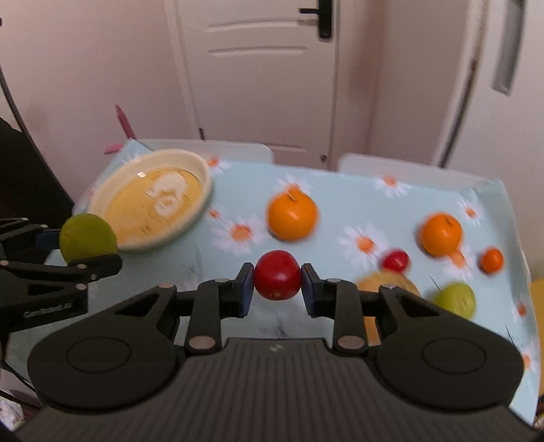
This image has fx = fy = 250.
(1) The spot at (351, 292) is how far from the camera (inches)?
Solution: 3.4 in
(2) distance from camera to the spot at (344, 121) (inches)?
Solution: 47.2 in
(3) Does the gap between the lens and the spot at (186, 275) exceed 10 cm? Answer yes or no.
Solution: yes
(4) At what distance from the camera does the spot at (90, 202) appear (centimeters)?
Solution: 32.2 cm
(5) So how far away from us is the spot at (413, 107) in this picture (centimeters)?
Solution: 50.8 cm
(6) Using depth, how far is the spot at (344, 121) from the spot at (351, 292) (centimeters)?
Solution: 124.8 cm
